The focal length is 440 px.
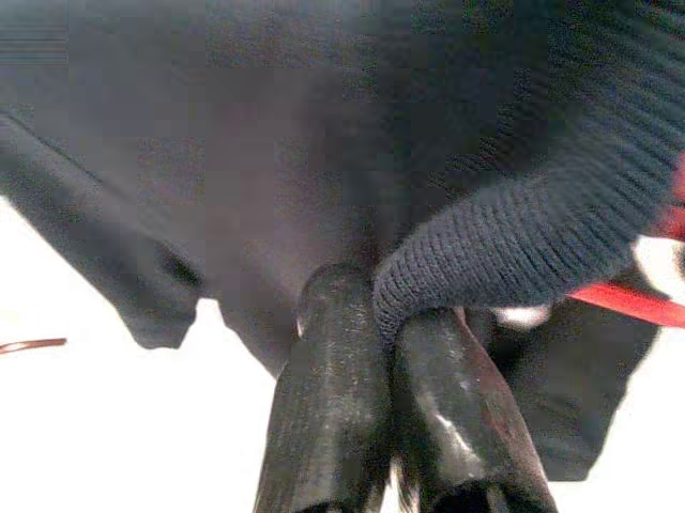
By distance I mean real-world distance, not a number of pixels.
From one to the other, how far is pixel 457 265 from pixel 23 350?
113.4cm

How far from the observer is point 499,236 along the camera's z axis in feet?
0.21

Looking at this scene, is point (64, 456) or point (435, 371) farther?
point (64, 456)

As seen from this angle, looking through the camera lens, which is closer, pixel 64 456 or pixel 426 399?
pixel 426 399

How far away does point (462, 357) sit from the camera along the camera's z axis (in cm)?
6.1

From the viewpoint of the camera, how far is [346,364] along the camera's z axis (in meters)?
0.06

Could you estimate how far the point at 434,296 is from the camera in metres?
0.07

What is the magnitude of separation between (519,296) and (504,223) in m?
0.01

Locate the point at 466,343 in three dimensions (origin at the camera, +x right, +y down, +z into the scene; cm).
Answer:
(1.7, 1.3, 6.3)

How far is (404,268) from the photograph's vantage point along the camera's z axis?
0.07m

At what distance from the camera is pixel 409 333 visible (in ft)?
0.21

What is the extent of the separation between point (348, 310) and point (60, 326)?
3.545ft

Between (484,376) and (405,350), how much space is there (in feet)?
0.04

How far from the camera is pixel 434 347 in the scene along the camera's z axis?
0.203 ft

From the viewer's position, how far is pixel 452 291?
6.7 centimetres

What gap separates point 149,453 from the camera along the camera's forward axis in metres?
0.81

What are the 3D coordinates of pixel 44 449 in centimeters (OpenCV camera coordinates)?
(-58.2, 37.2, 83.2)

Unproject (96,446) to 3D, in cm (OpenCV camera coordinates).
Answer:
(-47.7, 36.3, 82.4)

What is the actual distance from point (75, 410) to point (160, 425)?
185 millimetres

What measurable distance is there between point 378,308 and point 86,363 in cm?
101.3
